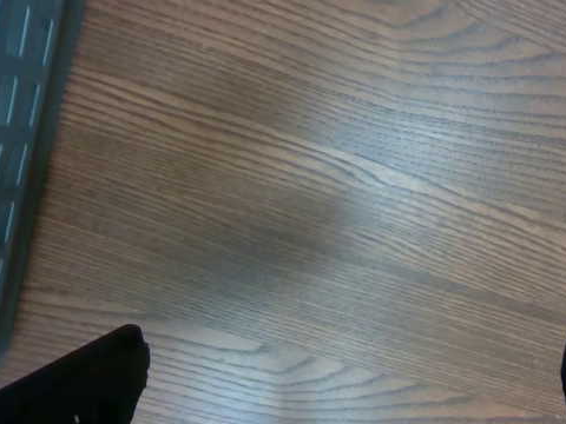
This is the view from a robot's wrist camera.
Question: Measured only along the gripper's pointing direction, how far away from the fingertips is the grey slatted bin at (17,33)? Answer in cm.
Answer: 14cm

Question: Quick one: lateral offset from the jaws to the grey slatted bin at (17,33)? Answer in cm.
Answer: left 16cm

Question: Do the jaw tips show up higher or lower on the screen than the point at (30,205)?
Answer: lower

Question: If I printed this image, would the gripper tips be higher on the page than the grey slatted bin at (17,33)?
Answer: no

